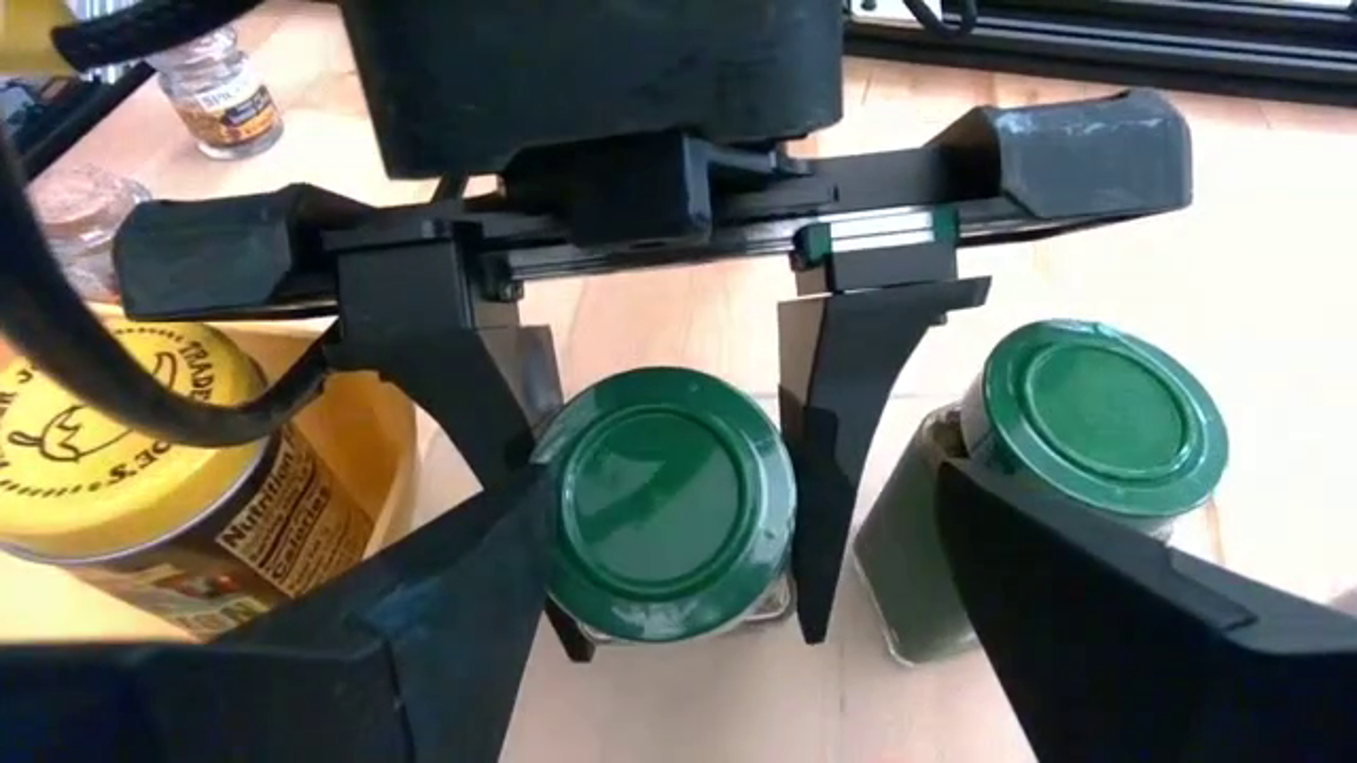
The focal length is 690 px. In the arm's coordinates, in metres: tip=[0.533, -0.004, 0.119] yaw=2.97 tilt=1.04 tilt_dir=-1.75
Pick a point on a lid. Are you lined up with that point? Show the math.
Lid: at (569, 530)
Going straight down, the gripper lands at: (735, 532)
Error right in the picture: about -0.028 m
Error up in the picture: about -0.001 m
Picture right, in the arm's axes = (cos(yaw), sin(yaw)) = (cos(2.97), sin(2.97)) = (-0.985, 0.171)
Picture up, in the arm's axes = (-sin(yaw), cos(yaw)) = (-0.171, -0.985)
Move = error right * picture right + error up * picture up = -0.028 * (-0.985, 0.171) + (-0.001) * (-0.171, -0.985) = (0.028, -0.004) m
New position = tip + move = (0.533, -0.004) + (0.028, -0.004) = (0.561, -0.008) m
Length of the move = sqrt(0.028^2 + (-0.004)^2) = 0.028 m
Lined up (within 0.02 m)? 0.028 >= 0.02, so no
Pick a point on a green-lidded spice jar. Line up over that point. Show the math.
Green-lidded spice jar: at (666, 497)
Going straight down, the gripper lands at: (735, 532)
Error right in the picture: about -0.012 m
Error up in the picture: about 0.006 m
Picture right, in the arm's axes = (cos(yaw), sin(yaw)) = (cos(2.97), sin(2.97)) = (-0.985, 0.171)
Picture up, in the arm's axes = (-sin(yaw), cos(yaw)) = (-0.171, -0.985)
Move = error right * picture right + error up * picture up = -0.012 * (-0.985, 0.171) + 0.006 * (-0.171, -0.985) = (0.011, -0.008) m
New position = tip + move = (0.533, -0.004) + (0.011, -0.008) = (0.544, -0.012) m
Length of the move = sqrt(0.011^2 + (-0.008)^2) = 0.014 m
Lined up to begin with (within 0.02 m)? 0.014 < 0.02, so yes
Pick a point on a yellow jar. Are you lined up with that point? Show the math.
Yellow jar: at (128, 488)
Going straight down, the gripper lands at: (735, 532)
Error right in the picture: about -0.108 m
Error up in the picture: about 0.007 m
Picture right, in the arm's axes = (cos(yaw), sin(yaw)) = (cos(2.97), sin(2.97)) = (-0.985, 0.171)
Picture up, in the arm's axes = (-sin(yaw), cos(yaw)) = (-0.171, -0.985)
Move = error right * picture right + error up * picture up = -0.108 * (-0.985, 0.171) + 0.007 * (-0.171, -0.985) = (0.105, -0.025) m
New position = tip + move = (0.533, -0.004) + (0.105, -0.025) = (0.638, -0.029) m
Length of the move = sqrt(0.105^2 + (-0.025)^2) = 0.108 m
Lined up (within 0.02 m)? 0.108 >= 0.02, so no
